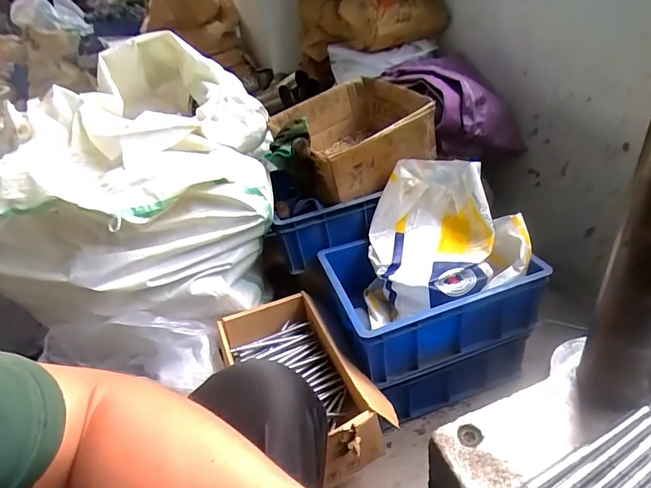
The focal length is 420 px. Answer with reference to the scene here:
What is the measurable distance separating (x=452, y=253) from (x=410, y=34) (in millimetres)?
815

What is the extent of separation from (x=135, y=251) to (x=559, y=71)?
1029 mm

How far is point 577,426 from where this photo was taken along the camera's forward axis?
0.367m

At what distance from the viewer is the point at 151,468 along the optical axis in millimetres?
289

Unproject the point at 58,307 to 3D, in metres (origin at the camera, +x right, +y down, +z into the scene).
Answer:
(-0.509, 0.121, 0.849)

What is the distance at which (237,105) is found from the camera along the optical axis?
994 mm

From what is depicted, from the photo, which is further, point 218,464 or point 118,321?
point 118,321

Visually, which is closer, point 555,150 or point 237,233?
point 237,233

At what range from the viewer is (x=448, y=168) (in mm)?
914

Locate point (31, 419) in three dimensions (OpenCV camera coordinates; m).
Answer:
(-0.185, 0.111, 0.280)

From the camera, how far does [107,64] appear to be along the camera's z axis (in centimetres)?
95.3

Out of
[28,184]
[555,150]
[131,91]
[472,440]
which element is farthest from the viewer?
[555,150]

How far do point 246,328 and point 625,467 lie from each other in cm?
71.0

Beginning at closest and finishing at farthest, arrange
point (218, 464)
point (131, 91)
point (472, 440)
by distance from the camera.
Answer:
point (218, 464), point (472, 440), point (131, 91)

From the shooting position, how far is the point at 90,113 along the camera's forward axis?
0.832 m

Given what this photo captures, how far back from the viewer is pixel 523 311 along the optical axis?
814 millimetres

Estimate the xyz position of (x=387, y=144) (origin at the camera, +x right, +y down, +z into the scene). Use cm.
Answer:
(13.3, -21.2, 89.2)

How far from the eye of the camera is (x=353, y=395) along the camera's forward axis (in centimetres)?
67.9

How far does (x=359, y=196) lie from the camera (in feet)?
3.012

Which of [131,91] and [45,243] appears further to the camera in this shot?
[131,91]

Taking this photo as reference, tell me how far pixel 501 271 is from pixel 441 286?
0.120 m

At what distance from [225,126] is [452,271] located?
0.606 meters
